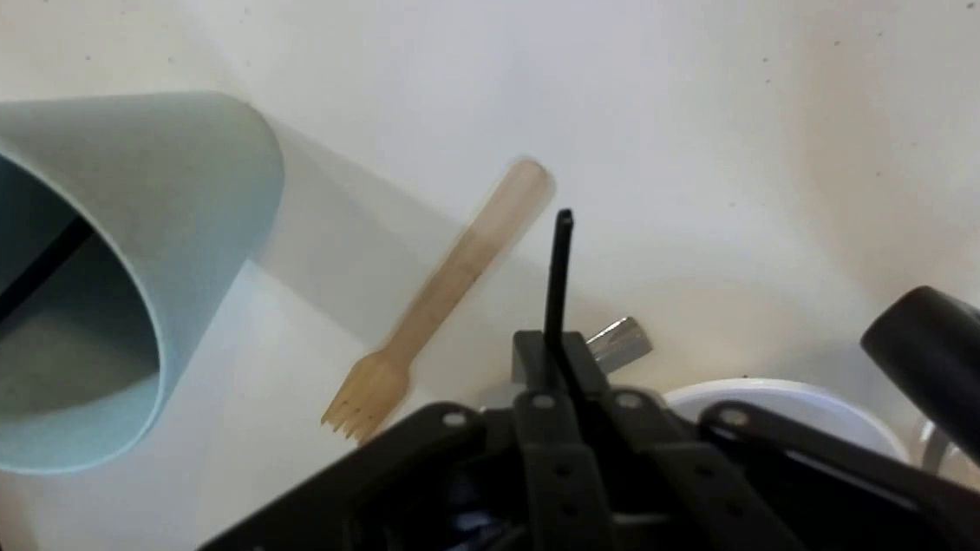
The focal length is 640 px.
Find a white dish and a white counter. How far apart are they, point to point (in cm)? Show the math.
White dish: at (797, 402), depth ≈ 25.2 cm
White counter: at (414, 88), depth ≈ 22.8 cm
Offset in the image plane ≈ 19.0 cm
Depth offset = 25.2 - 22.8 = 2.4 cm
Straight-line distance = √(offset in the image plane² + depth offset²) = √(19.0² + 2.4²) = 19.2 cm
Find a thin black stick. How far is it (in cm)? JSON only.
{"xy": [19, 286], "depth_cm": 17.5}
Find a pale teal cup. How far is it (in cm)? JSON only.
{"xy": [215, 182], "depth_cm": 17.2}
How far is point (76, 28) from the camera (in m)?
0.234
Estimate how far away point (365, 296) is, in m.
0.268
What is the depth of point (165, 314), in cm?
13.2
